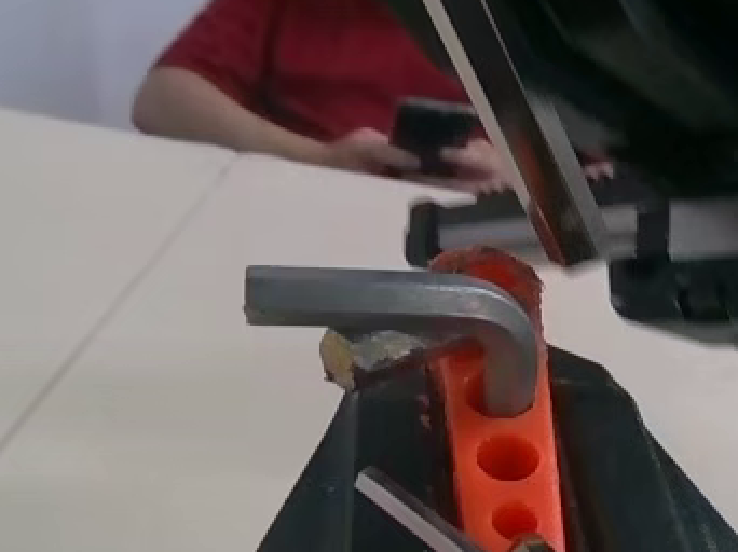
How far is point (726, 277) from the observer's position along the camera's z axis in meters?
0.10

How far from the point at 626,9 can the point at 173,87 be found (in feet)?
3.05

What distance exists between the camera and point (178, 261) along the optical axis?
48.1cm

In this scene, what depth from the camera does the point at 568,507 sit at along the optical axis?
0.226ft

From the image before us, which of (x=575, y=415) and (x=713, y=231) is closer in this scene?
(x=575, y=415)

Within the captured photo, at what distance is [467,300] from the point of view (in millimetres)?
68

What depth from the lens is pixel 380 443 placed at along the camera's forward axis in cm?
7.3

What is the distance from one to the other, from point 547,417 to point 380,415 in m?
0.01

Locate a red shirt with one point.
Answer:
[313,52]

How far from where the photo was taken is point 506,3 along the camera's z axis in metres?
0.07

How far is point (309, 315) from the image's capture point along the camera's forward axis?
0.07m

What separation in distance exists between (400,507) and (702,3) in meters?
0.05

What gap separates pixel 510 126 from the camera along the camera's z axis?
7.9 centimetres

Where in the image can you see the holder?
[508, 492]

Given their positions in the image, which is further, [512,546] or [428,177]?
[428,177]

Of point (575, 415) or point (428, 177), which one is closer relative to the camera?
point (575, 415)

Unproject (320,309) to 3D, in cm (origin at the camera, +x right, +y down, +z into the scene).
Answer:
(-0.4, 0.3, 6.6)

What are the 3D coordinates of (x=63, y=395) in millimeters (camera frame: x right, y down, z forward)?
(-126, 50, 353)
